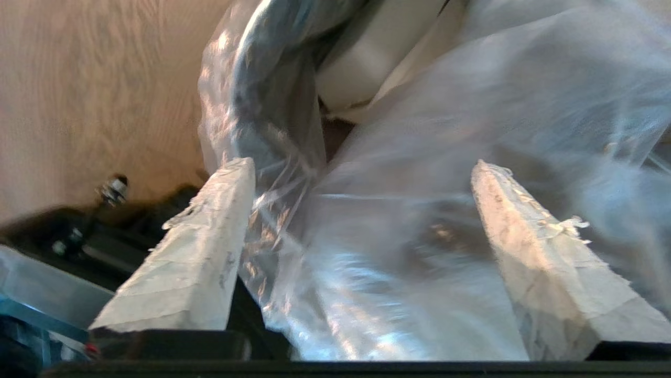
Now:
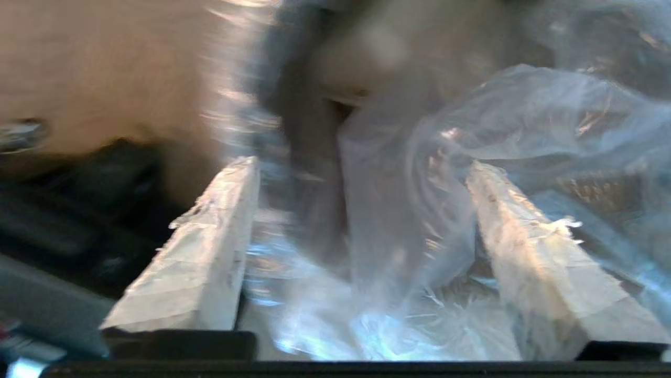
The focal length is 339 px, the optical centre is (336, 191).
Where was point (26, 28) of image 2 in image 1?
[115, 105]
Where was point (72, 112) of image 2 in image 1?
[146, 166]
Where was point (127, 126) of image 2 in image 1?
[189, 173]
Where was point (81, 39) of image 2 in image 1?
[152, 108]
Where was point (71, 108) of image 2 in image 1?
[145, 163]
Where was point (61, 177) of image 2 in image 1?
[141, 220]
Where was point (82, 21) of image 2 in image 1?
[153, 94]
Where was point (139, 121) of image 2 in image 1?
[198, 168]
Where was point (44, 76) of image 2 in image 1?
[126, 140]
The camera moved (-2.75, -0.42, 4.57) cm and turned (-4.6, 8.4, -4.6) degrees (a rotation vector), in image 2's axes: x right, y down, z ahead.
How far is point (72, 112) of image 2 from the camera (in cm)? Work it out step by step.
Match in image 1: (146, 166)
Lens distortion: small
Corrected for the turn = (146, 166) rotated by (4.6, -8.4, 4.6) degrees = (76, 115)
Parallax in x = 76 - 72 = 4 px, too small to triangulate
Estimated depth ≈ 46.7 cm
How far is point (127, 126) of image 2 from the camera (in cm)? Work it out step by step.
Match in image 1: (189, 173)
Lens distortion: small
Corrected for the turn = (189, 173) rotated by (4.6, -8.4, 4.6) degrees = (127, 128)
Parallax in y = 128 - 126 = 2 px, too small to triangulate
Estimated depth ≈ 47.0 cm
